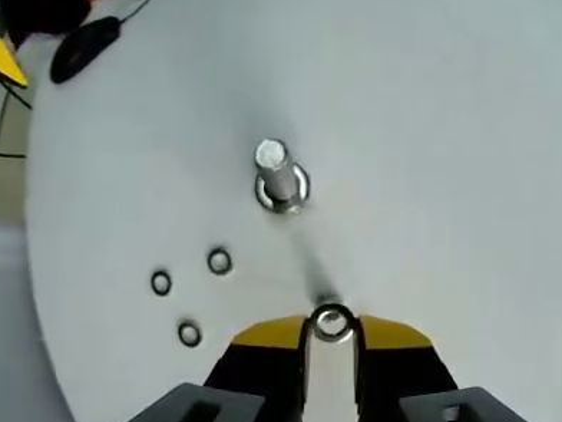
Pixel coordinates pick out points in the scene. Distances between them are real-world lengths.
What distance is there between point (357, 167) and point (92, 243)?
22.2cm

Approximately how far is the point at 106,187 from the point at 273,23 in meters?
0.214

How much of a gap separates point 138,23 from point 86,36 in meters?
0.068

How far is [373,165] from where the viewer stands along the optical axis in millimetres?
206

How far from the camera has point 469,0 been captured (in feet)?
0.785

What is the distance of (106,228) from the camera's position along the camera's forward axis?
0.222m

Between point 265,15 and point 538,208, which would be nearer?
point 538,208

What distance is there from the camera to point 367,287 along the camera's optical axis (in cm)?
18.7

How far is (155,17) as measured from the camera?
0.282 m

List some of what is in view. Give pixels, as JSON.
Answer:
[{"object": "small washer", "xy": [333, 325]}]

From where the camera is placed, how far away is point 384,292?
7.26 inches

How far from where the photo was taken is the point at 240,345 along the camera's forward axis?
0.085 m

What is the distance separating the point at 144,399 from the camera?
18.5cm

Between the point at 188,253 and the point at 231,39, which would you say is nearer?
the point at 188,253

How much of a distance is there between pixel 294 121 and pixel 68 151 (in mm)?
231

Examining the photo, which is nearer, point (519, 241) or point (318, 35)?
point (519, 241)

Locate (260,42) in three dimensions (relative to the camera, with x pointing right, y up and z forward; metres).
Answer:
(-0.023, 0.153, 0.248)

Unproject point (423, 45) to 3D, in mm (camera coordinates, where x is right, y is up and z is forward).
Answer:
(129, 153, 228)
